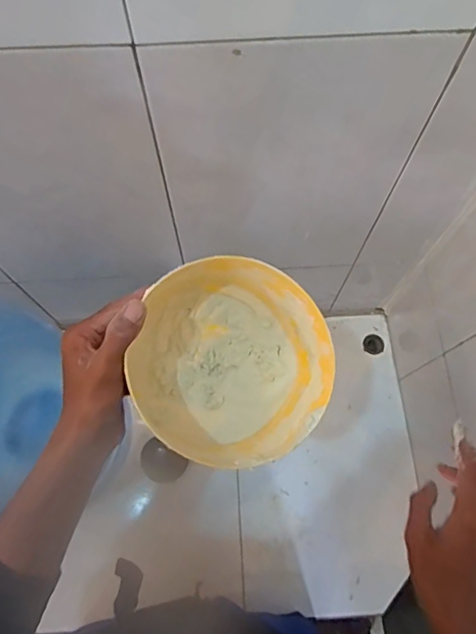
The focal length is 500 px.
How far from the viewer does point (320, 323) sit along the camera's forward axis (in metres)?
0.441

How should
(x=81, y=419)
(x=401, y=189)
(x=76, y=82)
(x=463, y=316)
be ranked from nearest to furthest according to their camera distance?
(x=81, y=419), (x=76, y=82), (x=401, y=189), (x=463, y=316)

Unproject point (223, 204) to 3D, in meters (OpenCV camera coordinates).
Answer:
(-0.016, -0.127, 0.559)

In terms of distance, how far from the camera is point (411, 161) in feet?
1.683

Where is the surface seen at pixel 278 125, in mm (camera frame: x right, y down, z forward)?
(37, -174, 450)

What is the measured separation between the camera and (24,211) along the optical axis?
572 millimetres

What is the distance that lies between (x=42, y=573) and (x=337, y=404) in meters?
0.595

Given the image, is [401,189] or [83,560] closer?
[401,189]

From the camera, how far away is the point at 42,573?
411 millimetres

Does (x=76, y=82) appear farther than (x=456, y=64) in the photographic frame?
Yes

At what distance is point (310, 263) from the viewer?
735mm

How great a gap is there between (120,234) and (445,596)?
0.508 metres

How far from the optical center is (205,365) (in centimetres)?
48.2

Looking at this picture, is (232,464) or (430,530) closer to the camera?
(232,464)

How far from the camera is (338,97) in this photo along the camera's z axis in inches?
16.89

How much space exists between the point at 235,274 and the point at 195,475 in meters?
0.524

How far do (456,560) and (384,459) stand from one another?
0.424 m

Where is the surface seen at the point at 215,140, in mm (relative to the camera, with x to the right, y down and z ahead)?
(-21, -165, 462)

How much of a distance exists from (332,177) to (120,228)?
10.14 inches

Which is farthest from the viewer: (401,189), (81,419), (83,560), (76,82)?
(83,560)

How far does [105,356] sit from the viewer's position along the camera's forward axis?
0.373 meters

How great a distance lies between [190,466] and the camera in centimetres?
85.7

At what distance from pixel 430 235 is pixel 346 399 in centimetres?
34.8
